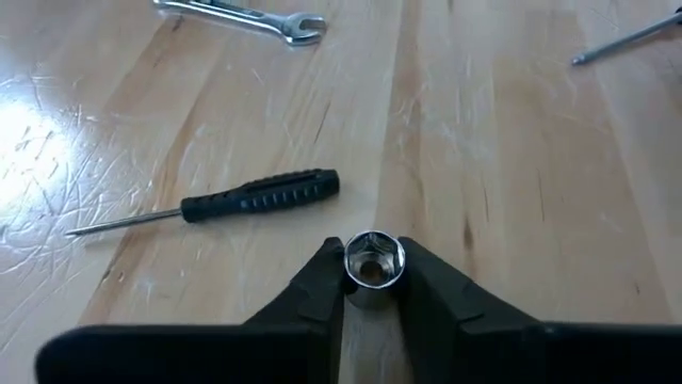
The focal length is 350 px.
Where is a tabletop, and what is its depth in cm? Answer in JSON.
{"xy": [512, 160], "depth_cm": 12.6}
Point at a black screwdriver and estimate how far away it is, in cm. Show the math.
Location: (256, 196)
Opposite edges: (68, 234), (339, 180)
Size in pixels = sqrt((339 - 68)**2 + (234 - 180)**2) = 276 px
Real size ~ 9.7 cm
Depth = focal length * real size / size in pixels = 350 * 9.7 / 276 = 12.3 cm
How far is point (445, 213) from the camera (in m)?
0.116
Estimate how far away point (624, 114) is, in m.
0.134
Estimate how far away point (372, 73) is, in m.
0.154
